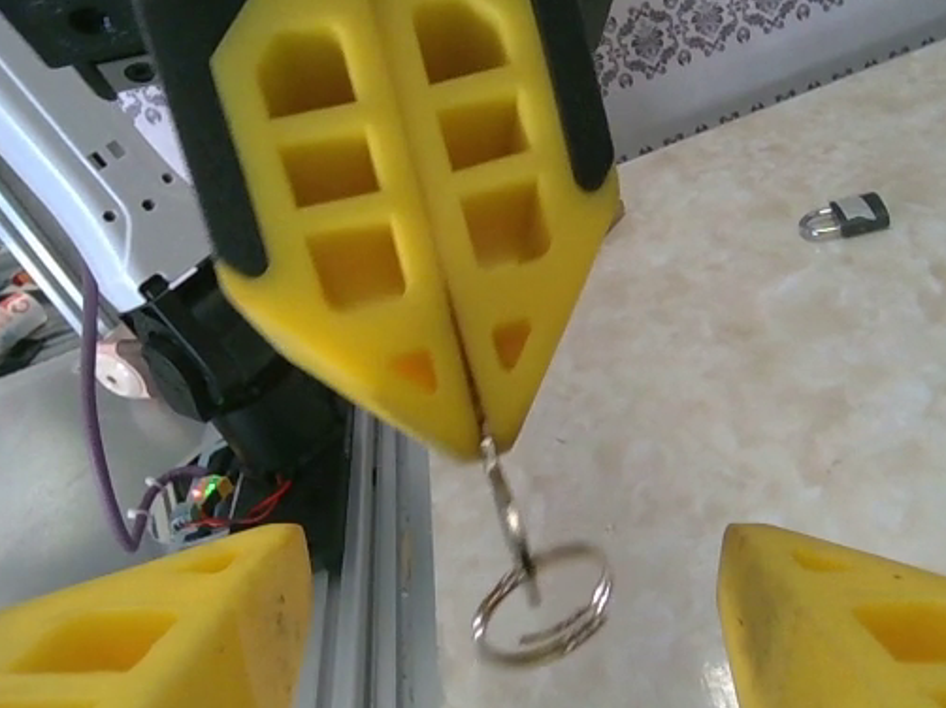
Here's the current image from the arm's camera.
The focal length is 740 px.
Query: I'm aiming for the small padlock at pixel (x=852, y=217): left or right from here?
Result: right
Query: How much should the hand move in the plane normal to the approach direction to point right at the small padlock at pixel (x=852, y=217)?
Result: 213 millimeters right, 90 millimeters down
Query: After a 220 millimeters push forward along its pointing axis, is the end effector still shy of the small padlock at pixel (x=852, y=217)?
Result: yes
